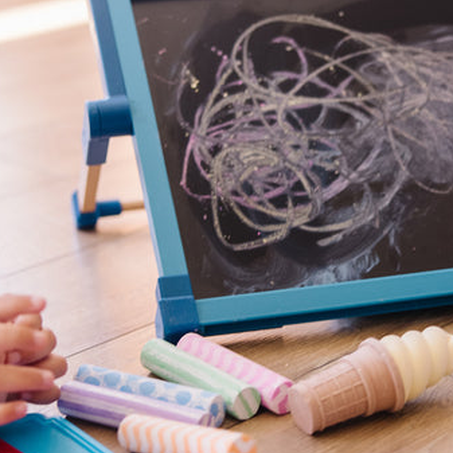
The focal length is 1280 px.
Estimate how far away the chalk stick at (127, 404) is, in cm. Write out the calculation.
Opposite edges: (60, 390), (208, 425)
Physical span ≈ 11.1 cm
Apparent span = sqrt((208 - 60)^2 + (425 - 390)^2) = 152 px
Depth = focal length * physical span / apparent span = 1280 * 11.1 / 152 = 93.5 cm
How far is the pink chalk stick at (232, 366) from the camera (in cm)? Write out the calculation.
Opposite edges: (182, 336), (289, 408)
Physical span ≈ 9.7 cm
Apparent span = sqrt((289 - 182)^2 + (408 - 336)^2) = 129 px
Depth = focal length * physical span / apparent span = 1280 * 9.7 / 129 = 96.2 cm
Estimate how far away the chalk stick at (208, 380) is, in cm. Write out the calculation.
Opposite edges: (142, 348), (258, 410)
Physical span ≈ 9.9 cm
Apparent span = sqrt((258 - 142)^2 + (410 - 348)^2) = 132 px
Depth = focal length * physical span / apparent span = 1280 * 9.9 / 132 = 96.0 cm
